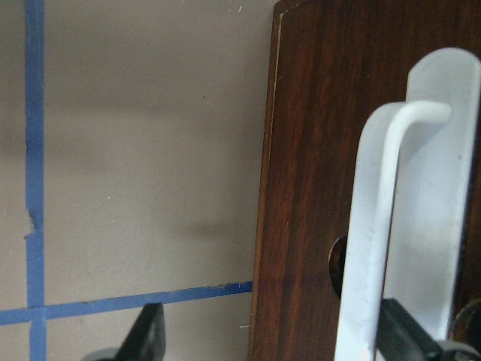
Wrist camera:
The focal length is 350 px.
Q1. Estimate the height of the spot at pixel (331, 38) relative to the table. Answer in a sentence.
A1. The spot at pixel (331, 38) is 78 mm above the table.

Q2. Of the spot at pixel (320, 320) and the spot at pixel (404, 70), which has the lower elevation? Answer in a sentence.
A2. Of the spot at pixel (320, 320) and the spot at pixel (404, 70), the spot at pixel (320, 320) is lower.

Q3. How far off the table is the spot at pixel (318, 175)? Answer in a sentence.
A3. The spot at pixel (318, 175) is 78 mm above the table.

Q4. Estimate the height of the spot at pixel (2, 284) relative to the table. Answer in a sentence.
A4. The spot at pixel (2, 284) is 0 mm above the table.

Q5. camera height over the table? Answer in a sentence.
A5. The lens's height over the table is 251 mm.

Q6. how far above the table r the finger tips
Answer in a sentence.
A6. The tool tip's height over the table is 121 mm.

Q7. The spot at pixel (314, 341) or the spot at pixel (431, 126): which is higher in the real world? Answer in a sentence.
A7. The one that's higher is the spot at pixel (431, 126).

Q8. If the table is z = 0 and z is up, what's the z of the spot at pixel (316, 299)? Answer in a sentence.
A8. The spot at pixel (316, 299) is 88 mm above the table.

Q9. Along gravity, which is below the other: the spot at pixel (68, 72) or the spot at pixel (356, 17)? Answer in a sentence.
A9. The one that's lower is the spot at pixel (68, 72).

